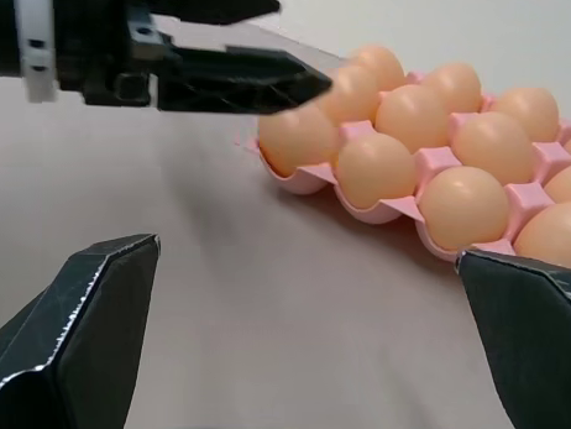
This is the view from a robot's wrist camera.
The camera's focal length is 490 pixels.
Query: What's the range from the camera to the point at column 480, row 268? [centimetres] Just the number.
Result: 9.5
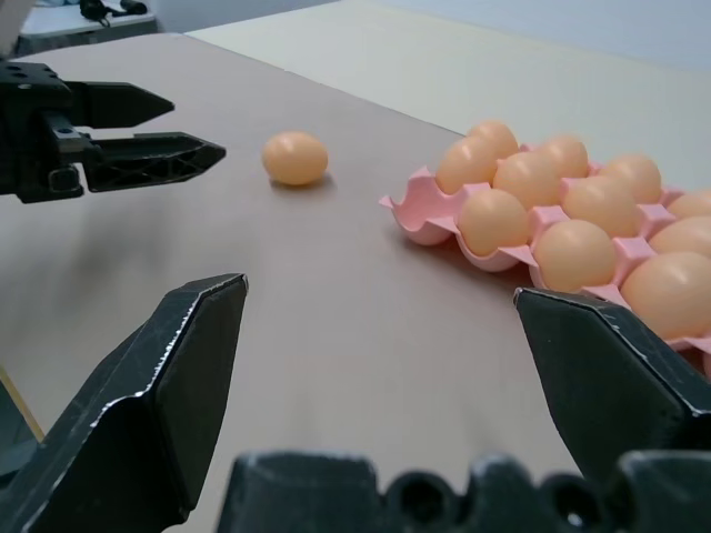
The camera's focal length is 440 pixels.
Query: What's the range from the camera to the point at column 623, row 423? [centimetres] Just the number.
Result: 6.7
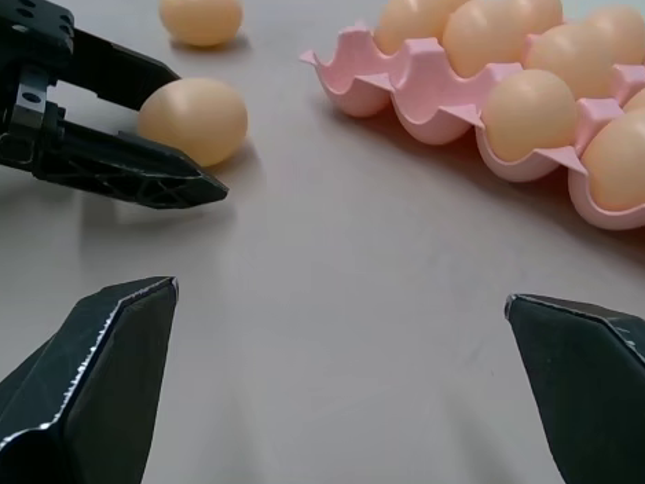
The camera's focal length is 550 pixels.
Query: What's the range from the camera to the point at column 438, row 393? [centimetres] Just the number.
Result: 18.5
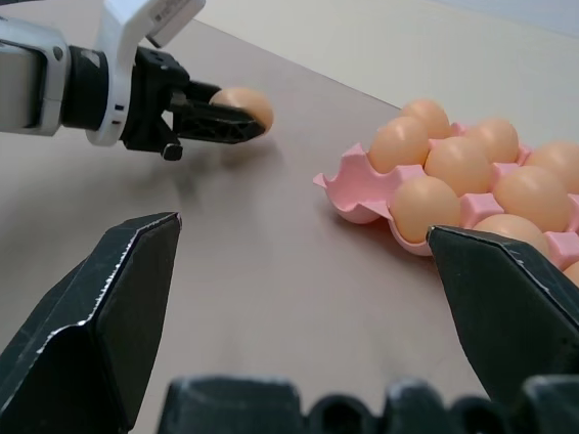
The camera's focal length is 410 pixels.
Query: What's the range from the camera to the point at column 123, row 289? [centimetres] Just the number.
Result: 6.4
